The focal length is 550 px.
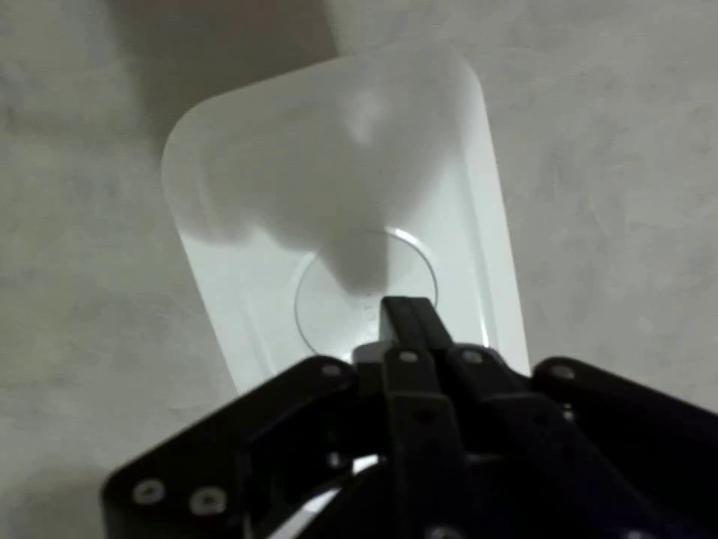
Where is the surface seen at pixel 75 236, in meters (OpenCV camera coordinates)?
(-0.169, -0.020, 0.316)

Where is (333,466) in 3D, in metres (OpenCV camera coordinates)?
(-0.006, 0.044, 0.123)

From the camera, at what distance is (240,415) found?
0.336 ft

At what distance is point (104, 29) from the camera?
0.287 meters

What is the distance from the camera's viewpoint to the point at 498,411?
0.103 metres

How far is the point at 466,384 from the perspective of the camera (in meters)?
0.119

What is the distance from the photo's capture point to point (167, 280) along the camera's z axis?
1.100 ft

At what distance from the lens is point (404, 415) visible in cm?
9.9

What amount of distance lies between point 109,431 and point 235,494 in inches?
12.54

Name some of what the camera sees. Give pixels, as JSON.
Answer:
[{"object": "round button", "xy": [345, 305]}]

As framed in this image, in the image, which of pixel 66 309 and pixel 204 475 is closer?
pixel 204 475

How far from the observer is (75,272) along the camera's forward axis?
32.2cm

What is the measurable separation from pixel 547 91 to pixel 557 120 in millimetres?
19

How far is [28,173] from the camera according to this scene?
30.0cm

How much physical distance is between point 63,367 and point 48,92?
169 millimetres

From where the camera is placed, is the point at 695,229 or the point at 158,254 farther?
the point at 695,229

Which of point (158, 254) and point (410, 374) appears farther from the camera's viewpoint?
point (158, 254)

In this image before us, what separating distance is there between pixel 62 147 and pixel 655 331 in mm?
422
